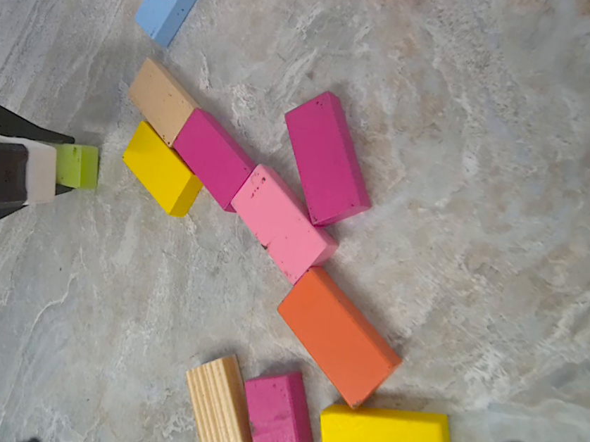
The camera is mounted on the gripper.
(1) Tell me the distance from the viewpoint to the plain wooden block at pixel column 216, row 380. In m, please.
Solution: 0.268 m.
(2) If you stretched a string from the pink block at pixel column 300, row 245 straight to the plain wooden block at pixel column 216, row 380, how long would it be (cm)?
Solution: 8.9 cm.
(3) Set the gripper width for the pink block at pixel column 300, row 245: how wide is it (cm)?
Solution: 3.1 cm.
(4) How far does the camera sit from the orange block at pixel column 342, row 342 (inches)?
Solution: 9.1 in.
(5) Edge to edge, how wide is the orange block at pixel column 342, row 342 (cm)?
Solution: 3.3 cm.
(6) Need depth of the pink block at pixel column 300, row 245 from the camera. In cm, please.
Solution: 24.8 cm.
